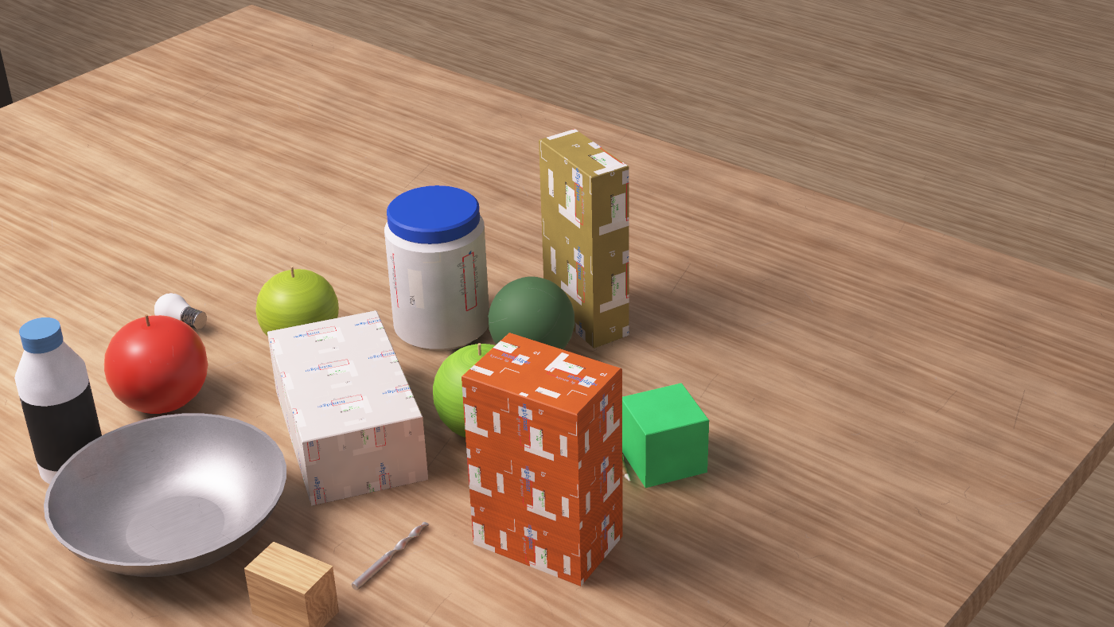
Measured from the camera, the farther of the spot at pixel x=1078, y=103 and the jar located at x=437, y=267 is the spot at pixel x=1078, y=103.
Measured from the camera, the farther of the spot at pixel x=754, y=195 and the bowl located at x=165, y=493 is the spot at pixel x=754, y=195.
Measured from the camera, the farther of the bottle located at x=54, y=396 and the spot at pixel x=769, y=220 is the spot at pixel x=769, y=220.
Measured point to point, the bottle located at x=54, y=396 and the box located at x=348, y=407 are 0.2 metres apart.
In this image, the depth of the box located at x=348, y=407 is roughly 1.2 metres.
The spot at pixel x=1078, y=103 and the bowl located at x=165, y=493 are 2.6 metres apart.
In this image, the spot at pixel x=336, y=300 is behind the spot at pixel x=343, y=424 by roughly 0.2 metres.
